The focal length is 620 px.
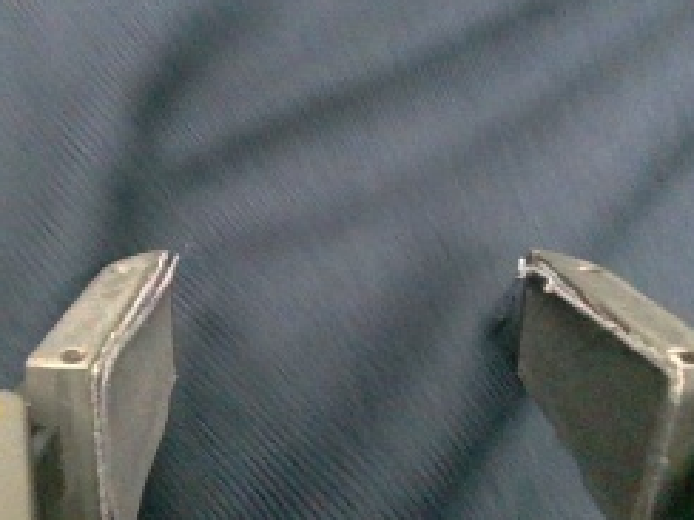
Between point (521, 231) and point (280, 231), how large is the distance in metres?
0.06

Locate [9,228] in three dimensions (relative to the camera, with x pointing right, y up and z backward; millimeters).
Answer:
(-68, 6, -118)

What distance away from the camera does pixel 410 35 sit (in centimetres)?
16.7

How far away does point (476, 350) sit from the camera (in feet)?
0.38

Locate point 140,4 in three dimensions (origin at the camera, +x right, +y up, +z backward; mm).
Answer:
(-52, 64, -150)

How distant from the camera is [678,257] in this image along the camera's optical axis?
15.9 centimetres

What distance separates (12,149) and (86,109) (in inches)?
0.72

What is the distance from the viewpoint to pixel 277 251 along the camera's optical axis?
0.434 feet

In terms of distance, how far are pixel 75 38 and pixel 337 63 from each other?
0.210 feet

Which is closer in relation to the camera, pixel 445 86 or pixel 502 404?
pixel 502 404

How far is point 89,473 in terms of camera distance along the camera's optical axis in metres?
0.07

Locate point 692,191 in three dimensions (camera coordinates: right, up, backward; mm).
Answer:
(88, 18, -168)

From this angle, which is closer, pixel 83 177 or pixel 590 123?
pixel 83 177

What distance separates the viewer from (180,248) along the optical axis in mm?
128

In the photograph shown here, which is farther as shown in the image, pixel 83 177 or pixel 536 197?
pixel 536 197

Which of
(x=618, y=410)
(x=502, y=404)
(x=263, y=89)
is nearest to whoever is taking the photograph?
(x=618, y=410)

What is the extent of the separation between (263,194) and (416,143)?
0.135ft

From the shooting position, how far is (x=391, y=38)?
0.542 feet

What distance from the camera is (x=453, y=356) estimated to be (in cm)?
12.4

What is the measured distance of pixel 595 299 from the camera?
0.292 ft

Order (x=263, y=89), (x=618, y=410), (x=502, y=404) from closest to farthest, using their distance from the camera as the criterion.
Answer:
(x=618, y=410) → (x=502, y=404) → (x=263, y=89)

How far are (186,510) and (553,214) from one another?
10.7cm

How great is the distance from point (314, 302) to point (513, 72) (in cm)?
8.9
